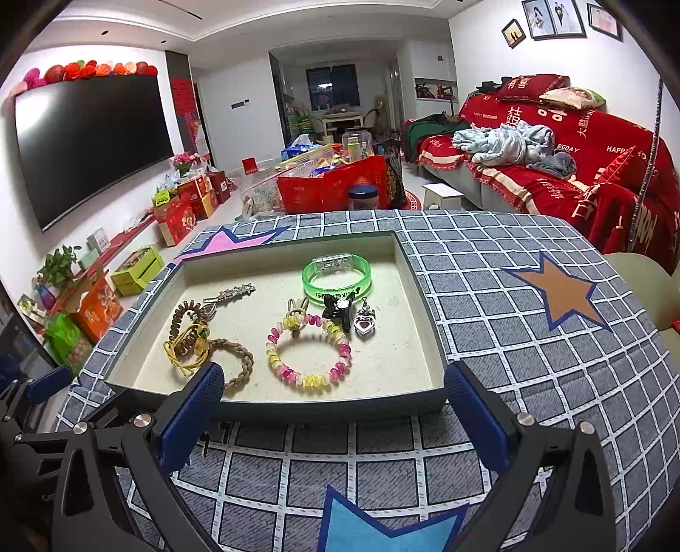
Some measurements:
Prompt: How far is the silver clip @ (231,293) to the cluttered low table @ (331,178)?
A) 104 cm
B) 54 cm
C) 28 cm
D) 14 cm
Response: B) 54 cm

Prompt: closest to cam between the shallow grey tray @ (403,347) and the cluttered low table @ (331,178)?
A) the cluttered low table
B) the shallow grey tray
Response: B) the shallow grey tray

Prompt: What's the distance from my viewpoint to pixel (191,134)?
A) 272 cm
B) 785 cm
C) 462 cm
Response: A) 272 cm

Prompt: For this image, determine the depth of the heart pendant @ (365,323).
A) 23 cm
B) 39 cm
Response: A) 23 cm

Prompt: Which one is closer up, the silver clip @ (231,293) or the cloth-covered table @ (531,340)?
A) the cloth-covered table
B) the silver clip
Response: A) the cloth-covered table

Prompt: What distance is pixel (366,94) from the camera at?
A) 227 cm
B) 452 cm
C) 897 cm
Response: B) 452 cm

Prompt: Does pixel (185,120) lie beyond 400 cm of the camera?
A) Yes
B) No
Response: B) No

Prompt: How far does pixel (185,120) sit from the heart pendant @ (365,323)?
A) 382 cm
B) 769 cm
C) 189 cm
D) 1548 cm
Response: A) 382 cm

